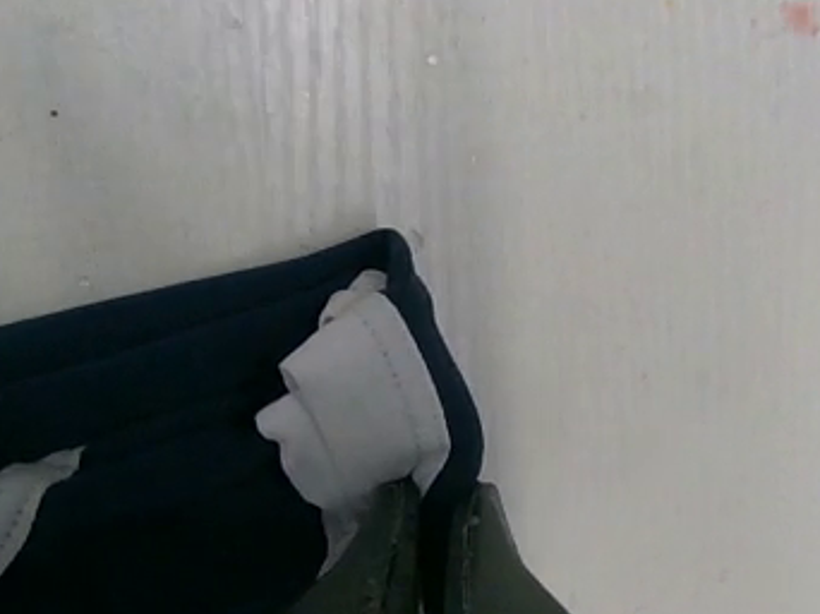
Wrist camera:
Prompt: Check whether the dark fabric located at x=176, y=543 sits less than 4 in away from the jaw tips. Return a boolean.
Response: True

